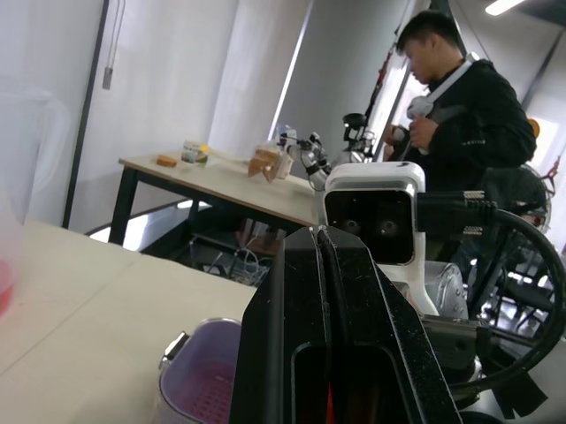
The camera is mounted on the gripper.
Ranking point <96, 397> and point <165, 377> by depth, the farther comes out as point <96, 397>.
The distance between the camera and point <345, 228> comes out to 183 millimeters.
The distance between the camera and point <273, 168> comes out to 1756 millimeters.
As far as I can tell, point <335, 208> is 182 millimeters from the camera.
In this image, the depth of point <107, 276> is roughly 545 millimeters.
The distance between the lens and point <340, 245> is 78 millimeters.
The segment joining point <107, 276> and point <345, 228> has a length of 485 millimeters.
